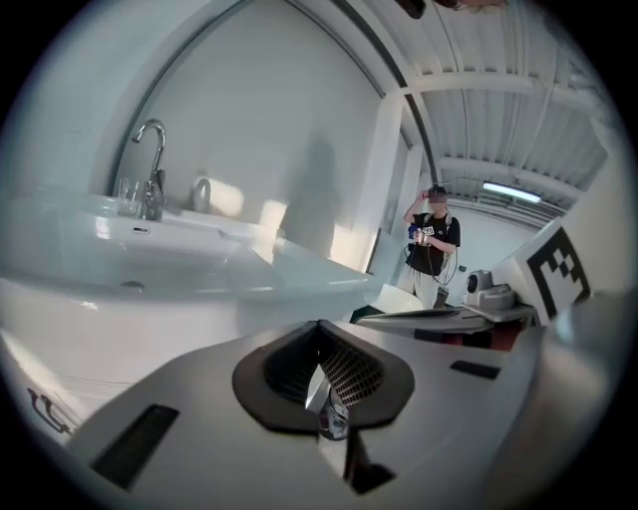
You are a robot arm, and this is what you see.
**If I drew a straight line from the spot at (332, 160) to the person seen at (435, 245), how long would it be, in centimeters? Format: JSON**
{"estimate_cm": 112.8}

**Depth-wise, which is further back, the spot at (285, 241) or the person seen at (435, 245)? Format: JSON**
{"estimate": "person seen at (435, 245)"}

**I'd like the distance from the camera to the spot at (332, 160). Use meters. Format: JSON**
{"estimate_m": 0.972}

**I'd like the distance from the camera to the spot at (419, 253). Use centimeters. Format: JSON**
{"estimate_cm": 128.4}

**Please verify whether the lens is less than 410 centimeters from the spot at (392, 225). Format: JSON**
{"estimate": true}

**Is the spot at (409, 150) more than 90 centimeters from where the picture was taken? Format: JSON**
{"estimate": true}

